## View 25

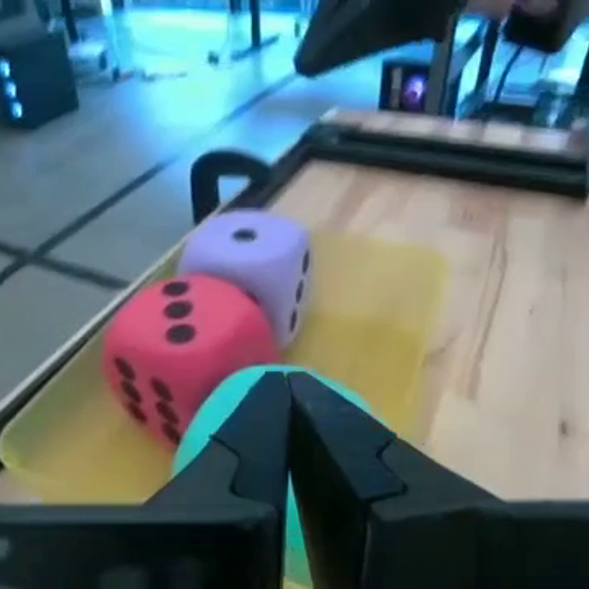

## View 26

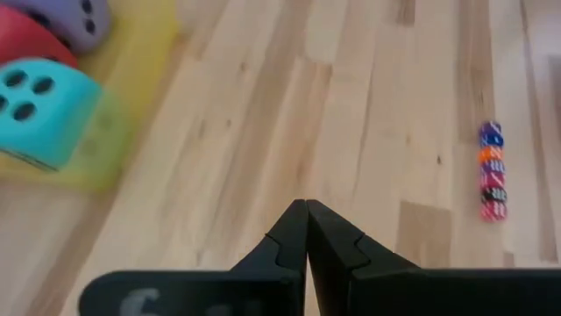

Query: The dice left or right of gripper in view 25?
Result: Left.
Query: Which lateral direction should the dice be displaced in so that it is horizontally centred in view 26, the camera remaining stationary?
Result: Right.
